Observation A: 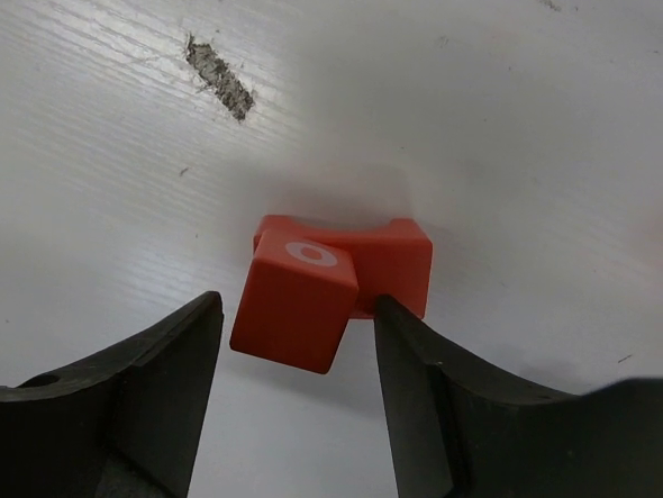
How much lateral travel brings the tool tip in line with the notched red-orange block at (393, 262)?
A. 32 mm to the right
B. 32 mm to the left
A
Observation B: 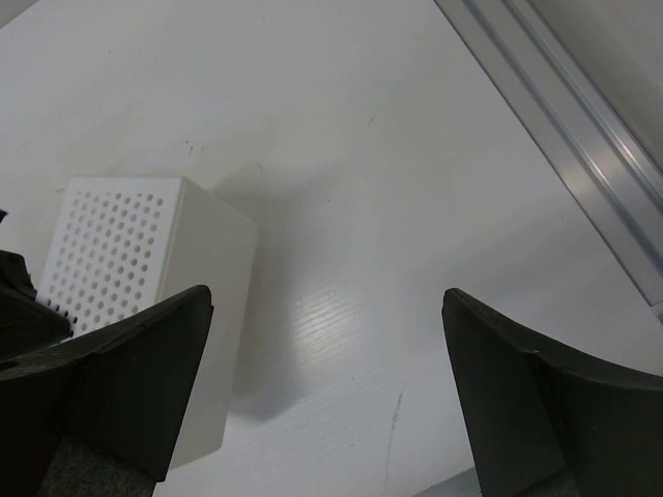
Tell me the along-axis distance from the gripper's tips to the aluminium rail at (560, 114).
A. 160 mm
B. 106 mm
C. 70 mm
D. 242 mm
D
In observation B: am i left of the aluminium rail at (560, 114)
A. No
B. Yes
B
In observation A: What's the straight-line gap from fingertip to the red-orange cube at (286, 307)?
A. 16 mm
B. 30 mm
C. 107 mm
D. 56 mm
B
